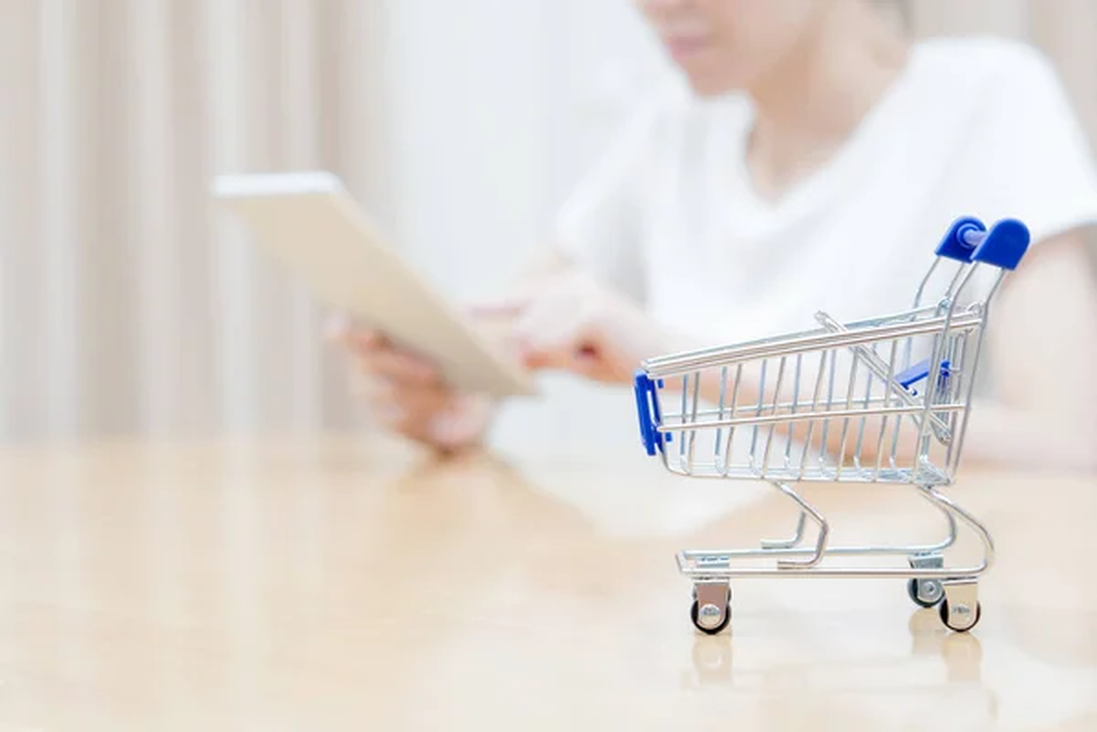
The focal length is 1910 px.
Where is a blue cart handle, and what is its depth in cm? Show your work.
Position in the image: (986, 242)
Edge pixels: (938, 244), (1028, 242)
Span in pixels = √((1028 − 938)² + (244 − 242)²) = 90 px
Physical span ≈ 2.8 cm
Distance = focal length × physical span ÷ span in pixels = 1910 × 2.8 ÷ 90 = 59.4 cm
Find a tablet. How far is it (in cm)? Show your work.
Position in the image: (366, 275)
Edge pixels: (220, 176), (531, 392)
Span in pixels = √((531 − 220)² + (392 − 176)²) = 379 px
Physical span ≈ 20.3 cm
Distance = focal length × physical span ÷ span in pixels = 1910 × 20.3 ÷ 379 = 102.3 cm
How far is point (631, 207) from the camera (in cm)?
134.7
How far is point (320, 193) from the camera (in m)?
0.947
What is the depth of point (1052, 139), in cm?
108.4
